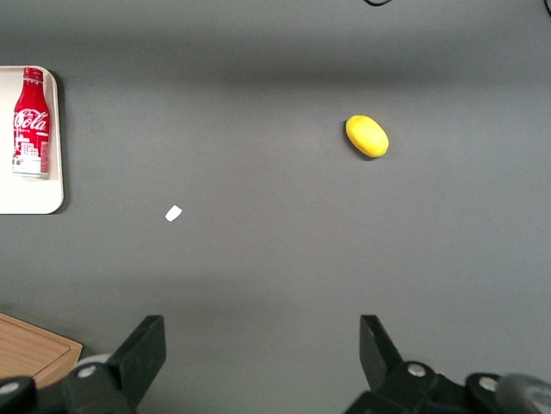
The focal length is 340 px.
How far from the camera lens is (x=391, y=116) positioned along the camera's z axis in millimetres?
572

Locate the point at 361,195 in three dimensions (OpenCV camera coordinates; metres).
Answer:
(0.137, -0.016, 0.584)

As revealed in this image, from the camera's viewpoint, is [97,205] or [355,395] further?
[355,395]

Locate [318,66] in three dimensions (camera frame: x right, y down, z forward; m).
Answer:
(0.063, -0.226, 0.562)

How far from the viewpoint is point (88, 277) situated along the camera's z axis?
0.599 m

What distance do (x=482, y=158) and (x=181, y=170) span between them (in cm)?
50.8

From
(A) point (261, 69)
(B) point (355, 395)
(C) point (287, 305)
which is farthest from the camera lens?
(B) point (355, 395)

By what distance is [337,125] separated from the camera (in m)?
0.572

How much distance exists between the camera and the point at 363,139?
0.535 meters

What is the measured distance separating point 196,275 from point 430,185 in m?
0.433

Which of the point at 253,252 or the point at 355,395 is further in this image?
the point at 355,395

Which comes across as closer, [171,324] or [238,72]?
[238,72]

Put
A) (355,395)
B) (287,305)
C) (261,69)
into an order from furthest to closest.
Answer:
(355,395) > (287,305) > (261,69)

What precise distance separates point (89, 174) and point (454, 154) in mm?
613

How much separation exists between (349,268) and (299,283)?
9.2 cm

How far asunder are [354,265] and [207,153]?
1.047ft

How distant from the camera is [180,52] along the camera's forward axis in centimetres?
55.6

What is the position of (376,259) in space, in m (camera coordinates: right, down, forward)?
(0.169, 0.096, 0.601)

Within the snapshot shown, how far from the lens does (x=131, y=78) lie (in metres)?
0.561

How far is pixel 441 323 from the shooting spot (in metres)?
0.622

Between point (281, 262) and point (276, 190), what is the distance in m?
0.127

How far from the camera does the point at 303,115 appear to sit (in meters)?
0.570

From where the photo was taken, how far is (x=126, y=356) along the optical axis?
113 millimetres
